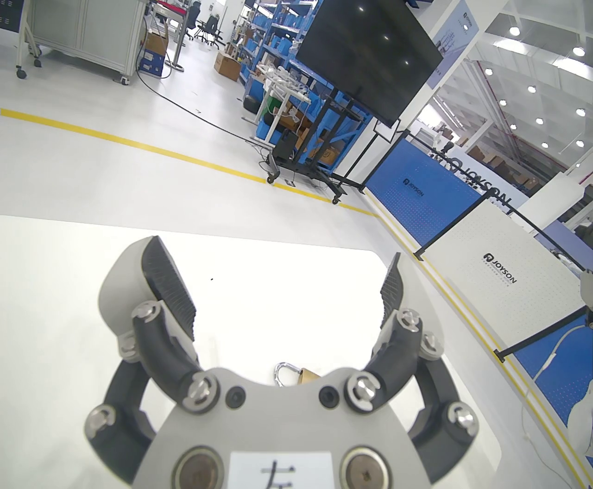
In this image, the depth of the surface at <399, 123> is roughly 2.6 m.
Of the surface at <95, 283> and the surface at <280, 216>, the one farther from the camera is the surface at <280, 216>.
The surface at <225, 139> is at a depth of 2.4 m.
With the surface at <439, 229> set to zero depth, the surface at <398, 134> sits at 0.4 m.
The surface at <158, 117> sits 2.0 m from the camera.
